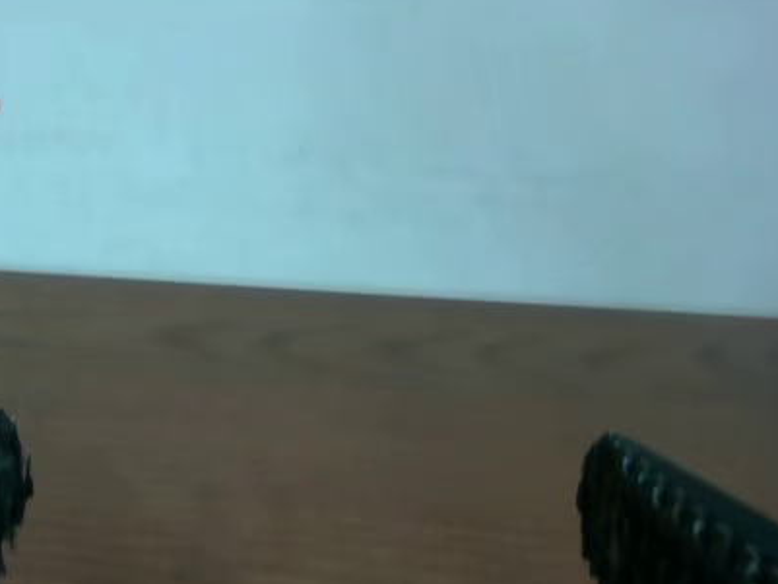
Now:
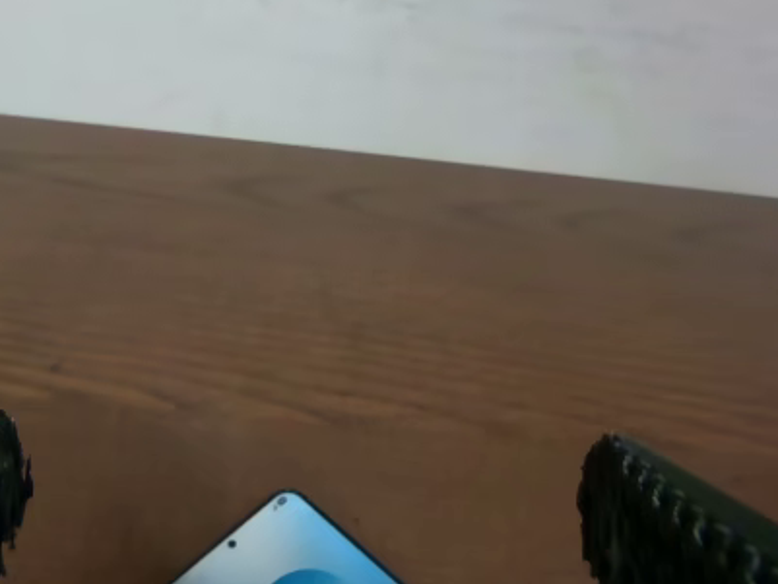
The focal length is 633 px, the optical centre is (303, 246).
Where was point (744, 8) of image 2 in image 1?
[632, 151]
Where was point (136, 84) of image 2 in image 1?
[79, 235]
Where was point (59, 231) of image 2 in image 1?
[0, 403]
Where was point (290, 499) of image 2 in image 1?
out of view
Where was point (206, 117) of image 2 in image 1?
[147, 262]
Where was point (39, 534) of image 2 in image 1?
out of view
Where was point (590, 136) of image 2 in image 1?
[509, 264]
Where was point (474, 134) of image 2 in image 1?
[402, 267]
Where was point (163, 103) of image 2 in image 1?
[106, 251]
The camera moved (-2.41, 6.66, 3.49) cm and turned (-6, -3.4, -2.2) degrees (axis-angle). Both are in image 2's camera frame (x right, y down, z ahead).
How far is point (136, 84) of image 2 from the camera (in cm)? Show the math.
Same point in image 1: (79, 235)
Lens distortion: small
Without the rotation = (79, 235) rotated by (6, 3.4, 2.2) degrees = (121, 161)
Parallax in y = 161 - 84 = 77 px
Pixels from centre = 161 - 246 = -85 px
Depth = (focal length * move down - pixels from centre * move ahead) / parallax = (633 * 6.66 - (-85) * 3.49) / 77 = (4215.78 - (-296.65)) / 77 = 4512.43 / 77 = 58.6 cm
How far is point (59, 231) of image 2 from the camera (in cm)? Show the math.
Same point in image 1: (0, 403)
Lens distortion: small
Without the rotation = (0, 403) rotated by (6, 3.4, 2.2) degrees = (46, 321)
Parallax in y = 321 - 231 = 90 px
Pixels from centre = 321 - 246 = 75 px
Depth = (focal length * move down - pixels from centre * move ahead) / parallax = (633 * 6.66 - 75 * 3.49) / 90 = (4215.78 - 261.75) / 90 = 3954.03 / 90 = 43.9 cm
